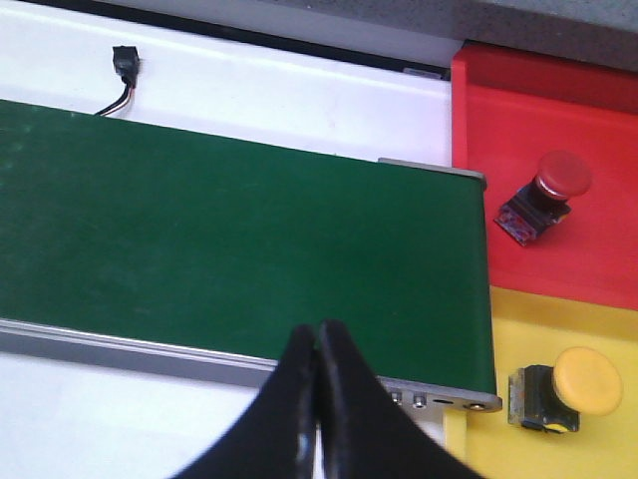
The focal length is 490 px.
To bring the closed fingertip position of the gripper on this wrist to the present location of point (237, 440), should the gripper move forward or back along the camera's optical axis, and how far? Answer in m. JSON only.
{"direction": "back", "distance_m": 0.048}

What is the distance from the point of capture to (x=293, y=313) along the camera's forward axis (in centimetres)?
28.4

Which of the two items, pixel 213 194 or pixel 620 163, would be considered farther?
pixel 620 163

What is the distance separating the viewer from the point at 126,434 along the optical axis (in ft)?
1.005

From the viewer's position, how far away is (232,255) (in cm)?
29.8

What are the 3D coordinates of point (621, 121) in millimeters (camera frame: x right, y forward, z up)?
(302, 490, 105)

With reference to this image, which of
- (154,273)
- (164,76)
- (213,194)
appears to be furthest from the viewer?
(164,76)

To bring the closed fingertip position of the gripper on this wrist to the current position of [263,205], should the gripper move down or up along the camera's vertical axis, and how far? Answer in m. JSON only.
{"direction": "up", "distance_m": 0.047}

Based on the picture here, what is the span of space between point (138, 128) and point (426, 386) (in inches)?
9.72

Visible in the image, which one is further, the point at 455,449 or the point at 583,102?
the point at 583,102

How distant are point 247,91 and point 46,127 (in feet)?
0.605

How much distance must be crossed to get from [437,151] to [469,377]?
0.761ft

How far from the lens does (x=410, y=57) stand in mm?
491

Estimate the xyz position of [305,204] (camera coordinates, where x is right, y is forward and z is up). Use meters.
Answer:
(-0.007, 0.321, 0.016)

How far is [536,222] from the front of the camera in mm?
378

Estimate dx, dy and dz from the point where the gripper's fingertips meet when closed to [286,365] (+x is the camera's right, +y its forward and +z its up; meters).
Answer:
(-0.008, -0.025, 0.006)

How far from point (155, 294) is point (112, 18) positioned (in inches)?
13.26

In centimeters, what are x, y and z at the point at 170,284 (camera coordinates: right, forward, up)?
(-8.4, 28.5, -3.3)

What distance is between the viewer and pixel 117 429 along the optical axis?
30.7 centimetres

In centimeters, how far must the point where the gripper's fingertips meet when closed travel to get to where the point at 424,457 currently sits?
5.4

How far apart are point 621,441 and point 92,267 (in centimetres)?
36.0

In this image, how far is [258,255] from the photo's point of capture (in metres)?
0.300

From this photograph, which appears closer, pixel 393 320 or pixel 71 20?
pixel 393 320

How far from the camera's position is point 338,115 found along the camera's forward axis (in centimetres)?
45.6

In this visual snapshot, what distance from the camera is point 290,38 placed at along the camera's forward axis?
0.493 m

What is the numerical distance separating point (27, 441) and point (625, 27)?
0.537 m

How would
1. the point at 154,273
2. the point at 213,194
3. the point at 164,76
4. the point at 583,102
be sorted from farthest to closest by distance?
the point at 583,102 → the point at 164,76 → the point at 213,194 → the point at 154,273
